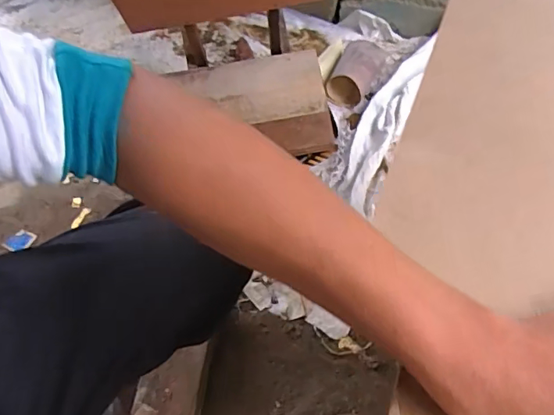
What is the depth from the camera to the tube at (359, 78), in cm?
119.9
